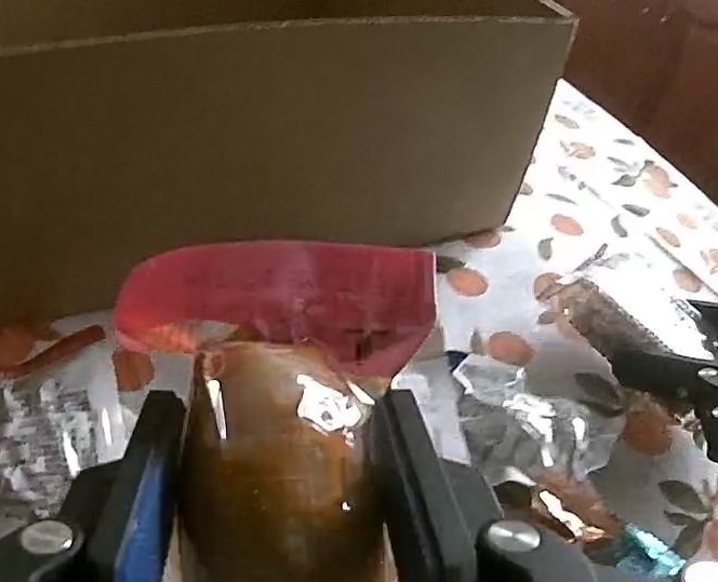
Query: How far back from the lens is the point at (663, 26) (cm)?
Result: 135.4 cm, roughly.
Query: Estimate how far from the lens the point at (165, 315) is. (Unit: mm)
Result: About 118 mm.
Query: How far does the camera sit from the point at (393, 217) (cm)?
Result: The depth is 30.5 cm.
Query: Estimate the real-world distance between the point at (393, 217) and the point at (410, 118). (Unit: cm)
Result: About 5.5 cm.
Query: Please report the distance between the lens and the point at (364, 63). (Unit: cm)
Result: Close to 23.1 cm.
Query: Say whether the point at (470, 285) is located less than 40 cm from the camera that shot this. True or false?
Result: True.
